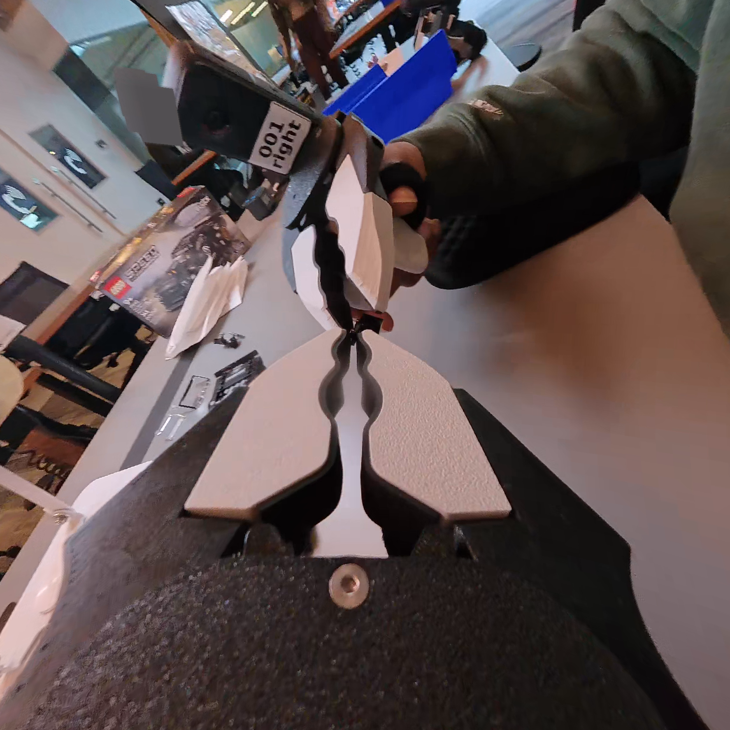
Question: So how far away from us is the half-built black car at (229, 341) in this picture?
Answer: 18.0 in

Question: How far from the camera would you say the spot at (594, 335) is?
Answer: 8.5 in

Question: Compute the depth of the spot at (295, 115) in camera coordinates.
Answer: 8.0 in

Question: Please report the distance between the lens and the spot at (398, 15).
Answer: 80.8 in

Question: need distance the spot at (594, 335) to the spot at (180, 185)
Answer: 152.4 in

